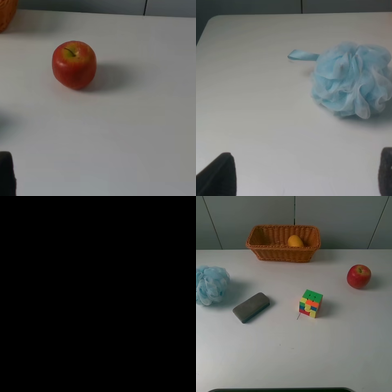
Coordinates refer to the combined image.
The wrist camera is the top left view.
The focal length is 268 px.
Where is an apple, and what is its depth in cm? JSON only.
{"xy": [74, 64], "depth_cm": 44.4}
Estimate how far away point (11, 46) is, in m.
0.56
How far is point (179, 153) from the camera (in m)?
0.43
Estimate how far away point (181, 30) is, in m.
0.65
